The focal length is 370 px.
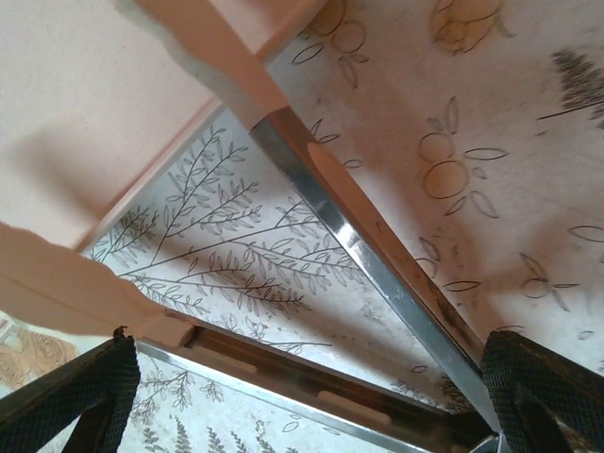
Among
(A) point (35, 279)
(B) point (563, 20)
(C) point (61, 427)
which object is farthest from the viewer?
(A) point (35, 279)

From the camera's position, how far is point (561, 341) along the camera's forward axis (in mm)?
109

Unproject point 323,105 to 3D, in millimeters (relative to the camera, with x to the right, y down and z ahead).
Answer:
(6, -39, 115)

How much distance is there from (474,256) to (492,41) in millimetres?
60

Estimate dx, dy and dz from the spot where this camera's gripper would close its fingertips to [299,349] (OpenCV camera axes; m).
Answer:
(-0.003, 0.014, 0.045)

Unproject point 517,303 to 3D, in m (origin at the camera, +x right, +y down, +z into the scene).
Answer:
(0.065, 0.022, 0.111)

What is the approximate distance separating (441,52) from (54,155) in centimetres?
15.3

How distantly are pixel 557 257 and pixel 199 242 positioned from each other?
0.393 feet

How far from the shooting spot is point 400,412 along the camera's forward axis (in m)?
0.116

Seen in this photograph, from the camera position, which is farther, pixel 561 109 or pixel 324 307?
pixel 324 307

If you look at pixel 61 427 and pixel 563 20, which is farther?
pixel 563 20

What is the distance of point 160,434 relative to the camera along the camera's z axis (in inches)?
7.08

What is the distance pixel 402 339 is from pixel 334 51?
9.6 cm

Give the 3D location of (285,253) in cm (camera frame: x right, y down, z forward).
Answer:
(-0.6, 0.8, 13.2)

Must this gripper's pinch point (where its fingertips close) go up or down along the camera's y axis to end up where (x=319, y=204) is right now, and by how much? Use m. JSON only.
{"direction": "up", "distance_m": 0.038}

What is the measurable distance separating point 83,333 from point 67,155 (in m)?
0.078

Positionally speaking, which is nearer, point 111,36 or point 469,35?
point 469,35

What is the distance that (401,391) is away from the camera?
13.1cm

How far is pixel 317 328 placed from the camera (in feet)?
0.446

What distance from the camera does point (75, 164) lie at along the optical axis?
15.1 cm

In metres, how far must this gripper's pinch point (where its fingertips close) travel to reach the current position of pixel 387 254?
0.032

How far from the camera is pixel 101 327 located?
0.387 feet

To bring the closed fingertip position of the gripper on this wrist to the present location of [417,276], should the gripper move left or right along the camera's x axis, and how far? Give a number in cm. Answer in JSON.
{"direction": "right", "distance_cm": 2.8}

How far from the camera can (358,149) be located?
115 mm

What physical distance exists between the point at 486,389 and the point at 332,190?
0.071m

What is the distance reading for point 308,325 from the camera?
0.137 m

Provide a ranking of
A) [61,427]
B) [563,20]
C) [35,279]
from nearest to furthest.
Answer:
[61,427]
[563,20]
[35,279]
